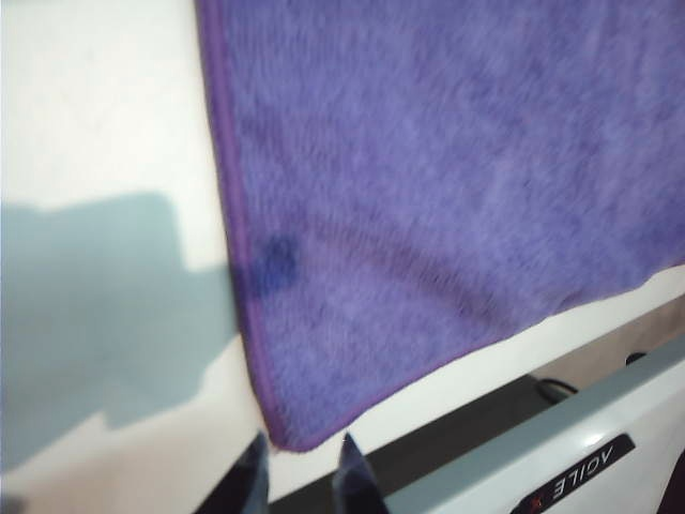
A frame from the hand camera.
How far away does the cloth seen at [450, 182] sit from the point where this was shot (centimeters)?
about 16.6 cm

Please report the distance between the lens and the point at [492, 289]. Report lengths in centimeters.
about 20.0 cm

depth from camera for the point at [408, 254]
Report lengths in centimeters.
about 16.7 cm

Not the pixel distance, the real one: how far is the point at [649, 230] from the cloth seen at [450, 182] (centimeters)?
about 15.0 cm

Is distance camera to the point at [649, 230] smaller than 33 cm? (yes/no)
yes

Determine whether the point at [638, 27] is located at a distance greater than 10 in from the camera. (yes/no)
no

